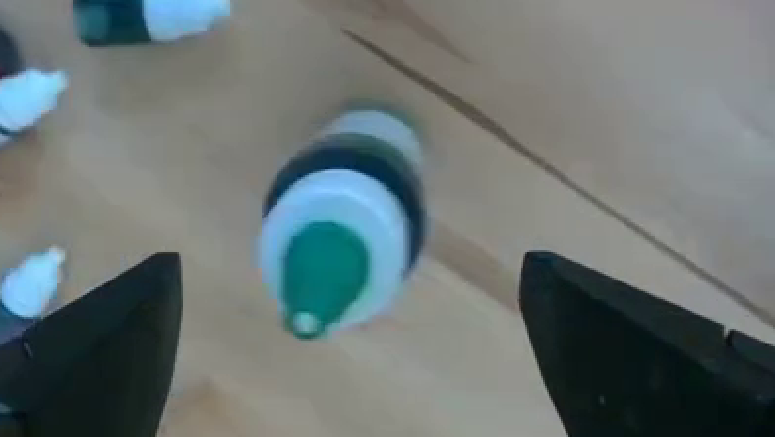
fingertips to the green-capped bottle at (345, 213) under 1 inch? -> yep
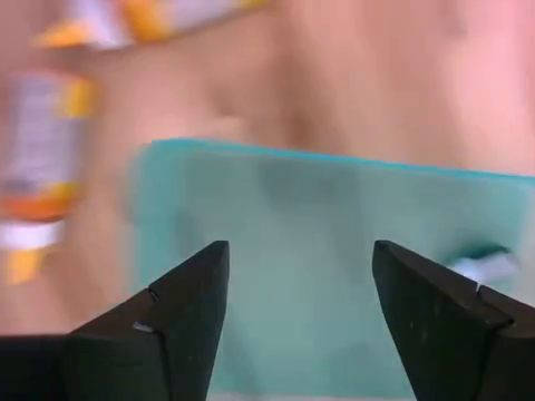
fingertips to the teal sheet at (300, 207) under 2 inches? -> nope
